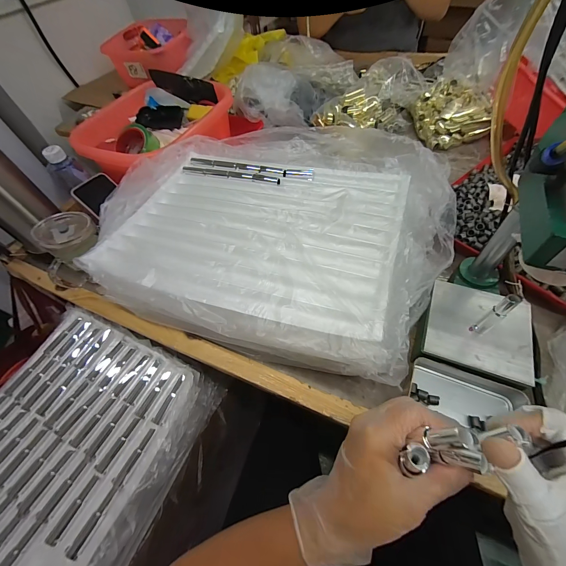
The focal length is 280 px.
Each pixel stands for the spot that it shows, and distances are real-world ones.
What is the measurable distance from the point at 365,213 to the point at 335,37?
100.1 cm

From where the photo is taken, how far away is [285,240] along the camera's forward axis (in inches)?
15.36

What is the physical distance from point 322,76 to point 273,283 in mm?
718

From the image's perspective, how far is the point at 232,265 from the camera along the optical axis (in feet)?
1.245

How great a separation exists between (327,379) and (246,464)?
267 millimetres

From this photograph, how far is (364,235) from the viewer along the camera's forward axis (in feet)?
1.298

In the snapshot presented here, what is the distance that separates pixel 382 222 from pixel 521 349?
0.236m

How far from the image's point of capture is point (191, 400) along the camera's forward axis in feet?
1.423

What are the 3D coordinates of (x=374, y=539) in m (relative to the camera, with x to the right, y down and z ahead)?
(0.066, 0.185, 0.199)

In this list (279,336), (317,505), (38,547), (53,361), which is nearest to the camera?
(317,505)

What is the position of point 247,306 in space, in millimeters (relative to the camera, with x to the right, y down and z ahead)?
(-44, 29, 338)

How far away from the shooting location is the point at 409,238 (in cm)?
37.3

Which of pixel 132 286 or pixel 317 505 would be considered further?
pixel 132 286

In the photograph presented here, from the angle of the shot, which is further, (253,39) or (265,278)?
(253,39)

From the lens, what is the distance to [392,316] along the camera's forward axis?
0.301 m

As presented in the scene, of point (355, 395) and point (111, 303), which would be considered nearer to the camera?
point (355, 395)

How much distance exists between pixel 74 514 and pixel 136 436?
0.357ft

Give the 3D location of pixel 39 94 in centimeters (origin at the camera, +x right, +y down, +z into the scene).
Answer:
(-90.7, -70.2, 102.8)

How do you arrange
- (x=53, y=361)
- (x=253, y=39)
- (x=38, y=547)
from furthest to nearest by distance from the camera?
(x=253, y=39), (x=53, y=361), (x=38, y=547)

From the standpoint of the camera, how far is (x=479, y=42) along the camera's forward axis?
0.662 meters

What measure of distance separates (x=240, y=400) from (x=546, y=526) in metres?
0.610

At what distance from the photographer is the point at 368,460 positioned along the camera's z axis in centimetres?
20.9

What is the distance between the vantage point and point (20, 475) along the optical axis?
1.301ft
